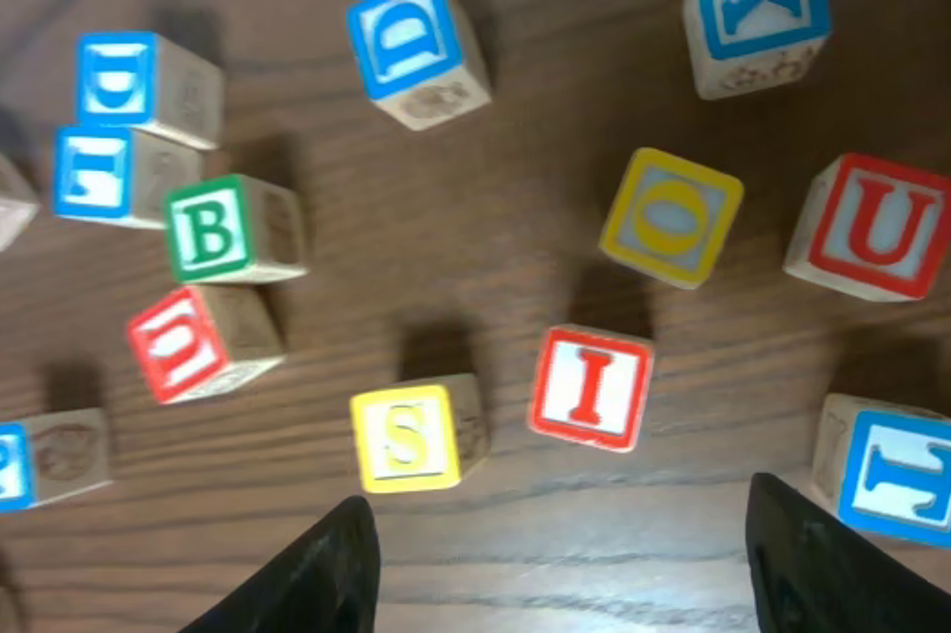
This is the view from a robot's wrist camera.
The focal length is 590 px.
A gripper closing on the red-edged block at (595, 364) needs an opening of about 3.0 centimeters.
